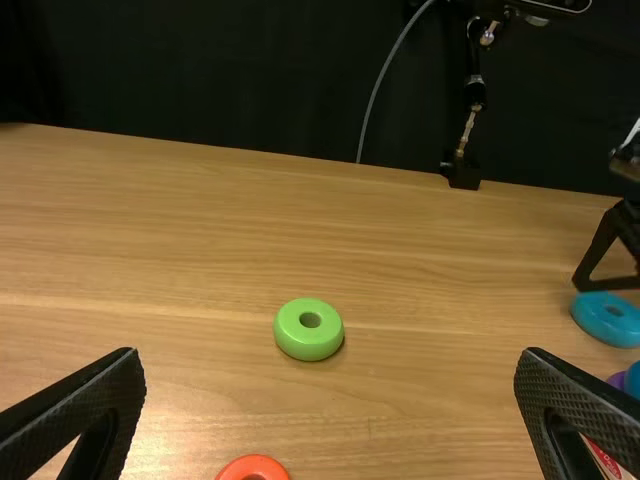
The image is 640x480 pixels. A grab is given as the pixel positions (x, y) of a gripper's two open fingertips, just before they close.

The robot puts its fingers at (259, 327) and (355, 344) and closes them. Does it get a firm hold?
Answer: Yes

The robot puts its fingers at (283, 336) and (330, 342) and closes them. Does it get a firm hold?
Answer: No

